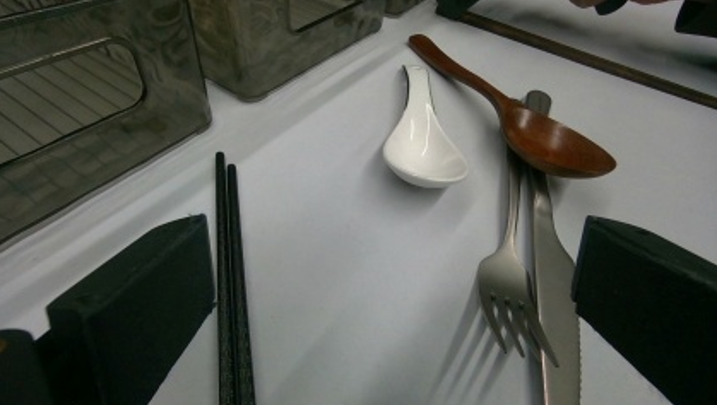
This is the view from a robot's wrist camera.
How far into the scene is the fork at [509, 281], counting from the camera in m? Round it.
=> 0.16m.
How far is the spot at [498, 318] to the fork at [509, 281] in m? Round it.
=> 0.02m.
The spot at [276, 105] — depth in m? Round it.
=> 0.22m.
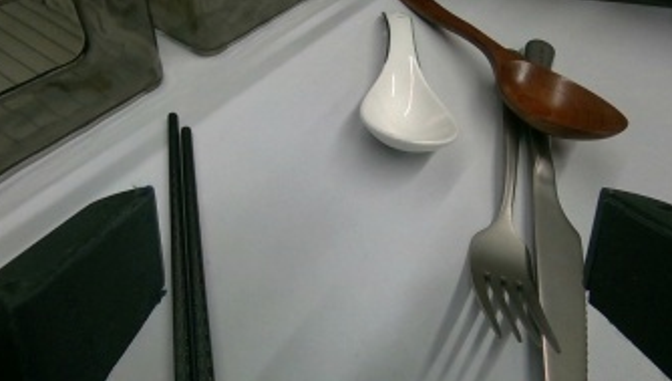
How far into the scene is the white ceramic spoon at [407, 105], counting from the camera in m? Round it.
=> 0.20m.
How far is the spot at [210, 271] to the knife at [564, 285] in m? Round it.
=> 0.13m.
The metal fork at [499, 259] — depth in m? Round it.
=> 0.16m.
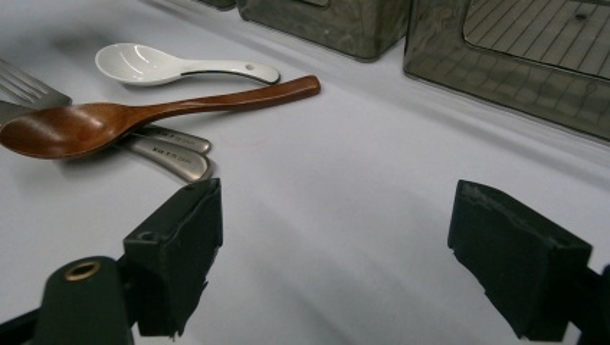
How far into the scene is the spot at [59, 253], counting from the camera in m? Round it.
=> 0.15m.
How far is the spot at [505, 324] to the metal handles at [171, 154] in m? Round it.
=> 0.17m.
The metal handles at [171, 154] — depth in m? Round it.
=> 0.18m.
